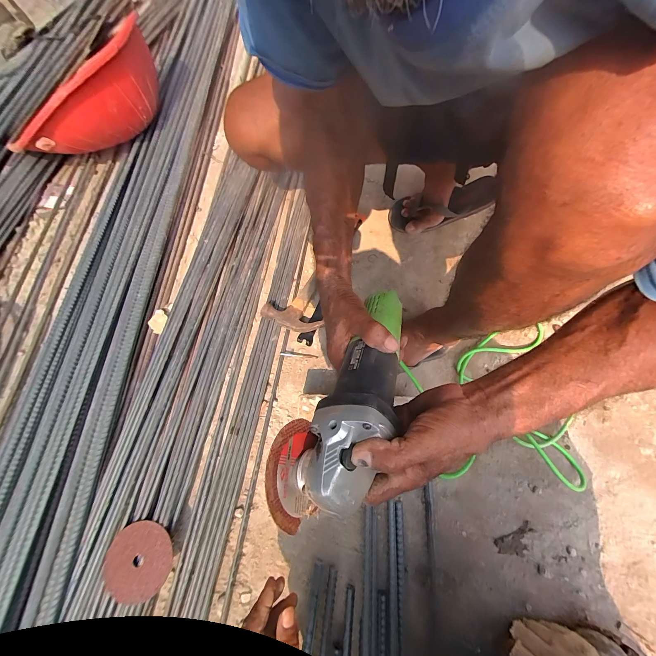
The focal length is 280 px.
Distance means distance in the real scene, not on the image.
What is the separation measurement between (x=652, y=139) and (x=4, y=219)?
1.207 m

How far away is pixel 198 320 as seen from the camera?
57.6 cm

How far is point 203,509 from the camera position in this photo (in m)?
0.467

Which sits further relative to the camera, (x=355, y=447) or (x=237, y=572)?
(x=237, y=572)

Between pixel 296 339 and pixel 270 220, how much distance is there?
0.319 m

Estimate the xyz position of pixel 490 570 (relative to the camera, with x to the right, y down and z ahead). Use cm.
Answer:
(25.8, 38.5, 44.3)

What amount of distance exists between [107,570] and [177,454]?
17.5 cm

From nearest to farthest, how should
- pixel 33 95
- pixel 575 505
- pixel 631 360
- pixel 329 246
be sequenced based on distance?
pixel 631 360
pixel 329 246
pixel 575 505
pixel 33 95

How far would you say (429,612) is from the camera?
0.426 m

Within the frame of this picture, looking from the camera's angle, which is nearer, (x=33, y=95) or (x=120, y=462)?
(x=120, y=462)

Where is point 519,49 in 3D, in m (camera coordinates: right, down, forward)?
(0.080, -0.117, 0.117)

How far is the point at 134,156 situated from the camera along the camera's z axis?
0.801 meters

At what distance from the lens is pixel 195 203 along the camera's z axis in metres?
0.747

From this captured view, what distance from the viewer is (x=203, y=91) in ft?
2.959

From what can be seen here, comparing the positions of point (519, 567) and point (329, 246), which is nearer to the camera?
point (329, 246)

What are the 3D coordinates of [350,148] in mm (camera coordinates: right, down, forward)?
(29, -239, 370)

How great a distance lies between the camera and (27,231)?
0.767 m

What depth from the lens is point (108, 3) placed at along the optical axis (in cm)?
128.5

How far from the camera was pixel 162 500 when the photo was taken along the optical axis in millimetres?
457

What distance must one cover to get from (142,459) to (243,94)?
0.619 metres

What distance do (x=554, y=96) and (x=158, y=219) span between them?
793 mm

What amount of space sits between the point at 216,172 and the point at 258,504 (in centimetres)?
85.3

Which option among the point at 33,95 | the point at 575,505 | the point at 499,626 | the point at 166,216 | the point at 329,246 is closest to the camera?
the point at 329,246
